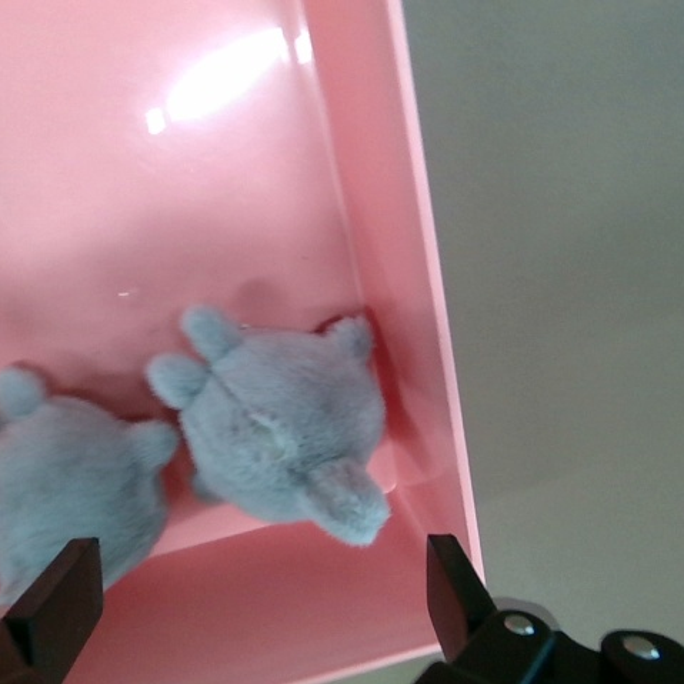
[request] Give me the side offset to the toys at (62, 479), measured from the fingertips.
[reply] 9.0 cm to the left.
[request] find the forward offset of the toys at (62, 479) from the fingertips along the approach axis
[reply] Something like 7.2 cm.
